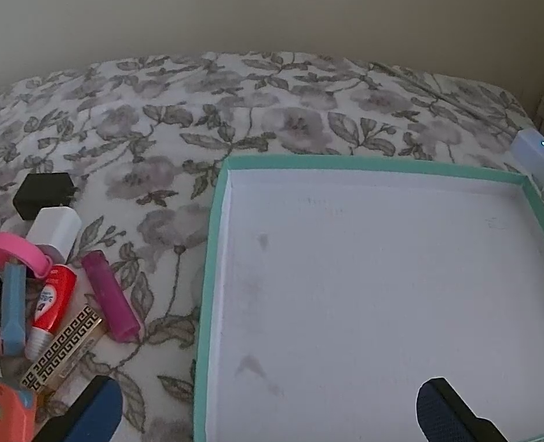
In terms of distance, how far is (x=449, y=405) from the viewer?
0.08 metres

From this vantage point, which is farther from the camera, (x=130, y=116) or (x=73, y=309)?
(x=130, y=116)

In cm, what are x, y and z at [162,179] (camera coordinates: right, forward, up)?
(-10.0, 31.9, 4.0)

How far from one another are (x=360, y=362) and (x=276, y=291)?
0.07 metres

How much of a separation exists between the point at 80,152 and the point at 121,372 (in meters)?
0.26

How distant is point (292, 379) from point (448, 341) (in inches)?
4.35

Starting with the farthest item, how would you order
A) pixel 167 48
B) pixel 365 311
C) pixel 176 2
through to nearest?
pixel 167 48
pixel 176 2
pixel 365 311

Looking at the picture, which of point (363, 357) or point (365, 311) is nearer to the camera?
point (363, 357)

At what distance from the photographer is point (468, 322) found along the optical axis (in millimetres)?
220

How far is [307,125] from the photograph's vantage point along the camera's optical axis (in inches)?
14.24

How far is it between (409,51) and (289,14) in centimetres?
19.4

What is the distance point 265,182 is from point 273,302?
0.11m

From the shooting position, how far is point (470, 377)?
7.65 inches

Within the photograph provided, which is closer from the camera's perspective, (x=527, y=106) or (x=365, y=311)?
(x=365, y=311)

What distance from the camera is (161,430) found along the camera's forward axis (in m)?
0.18

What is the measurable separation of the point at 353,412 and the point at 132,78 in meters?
0.50

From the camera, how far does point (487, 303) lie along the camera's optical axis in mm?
230

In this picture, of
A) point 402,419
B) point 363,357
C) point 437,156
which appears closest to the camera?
point 402,419

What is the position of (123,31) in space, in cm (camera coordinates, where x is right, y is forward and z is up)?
(-24.6, 51.2, 33.4)

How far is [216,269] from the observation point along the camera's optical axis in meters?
0.23

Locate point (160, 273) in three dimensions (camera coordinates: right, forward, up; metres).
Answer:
(-0.083, 0.254, -0.038)

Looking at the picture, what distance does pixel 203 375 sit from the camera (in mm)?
179

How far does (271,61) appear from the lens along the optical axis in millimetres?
476
